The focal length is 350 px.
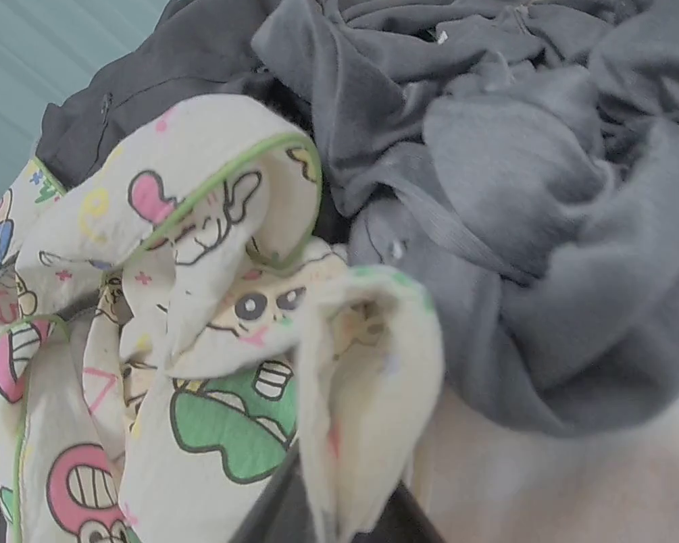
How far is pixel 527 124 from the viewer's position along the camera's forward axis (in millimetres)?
61

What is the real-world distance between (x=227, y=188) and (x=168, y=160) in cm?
1.5

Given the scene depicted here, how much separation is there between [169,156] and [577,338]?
0.089 m

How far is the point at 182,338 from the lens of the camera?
96mm

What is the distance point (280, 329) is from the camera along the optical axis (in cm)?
9.6

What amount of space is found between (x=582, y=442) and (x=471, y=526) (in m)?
0.037

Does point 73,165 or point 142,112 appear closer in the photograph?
point 142,112

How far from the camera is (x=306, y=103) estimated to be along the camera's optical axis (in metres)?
0.109

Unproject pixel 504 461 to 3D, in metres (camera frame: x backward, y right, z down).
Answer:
(-0.084, 0.045, 0.052)

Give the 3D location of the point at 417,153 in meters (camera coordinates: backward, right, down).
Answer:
(-0.084, 0.020, -0.029)

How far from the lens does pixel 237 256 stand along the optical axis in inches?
3.57

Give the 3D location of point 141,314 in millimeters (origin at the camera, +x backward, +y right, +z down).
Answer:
(-130, -81, 18)

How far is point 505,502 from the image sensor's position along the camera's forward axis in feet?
0.257

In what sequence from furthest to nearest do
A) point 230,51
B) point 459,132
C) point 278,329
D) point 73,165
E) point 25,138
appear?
point 25,138 > point 73,165 > point 230,51 > point 278,329 > point 459,132

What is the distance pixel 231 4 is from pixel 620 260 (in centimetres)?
18.1

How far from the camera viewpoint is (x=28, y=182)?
12.3cm

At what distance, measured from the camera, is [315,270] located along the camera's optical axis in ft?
0.352

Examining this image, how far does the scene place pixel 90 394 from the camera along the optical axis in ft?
0.375

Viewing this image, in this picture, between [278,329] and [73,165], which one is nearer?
[278,329]

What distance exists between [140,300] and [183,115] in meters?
0.090

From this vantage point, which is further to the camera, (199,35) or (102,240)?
(199,35)

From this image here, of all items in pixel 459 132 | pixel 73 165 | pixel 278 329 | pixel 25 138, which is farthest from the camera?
pixel 25 138

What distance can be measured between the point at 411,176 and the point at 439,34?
118 millimetres
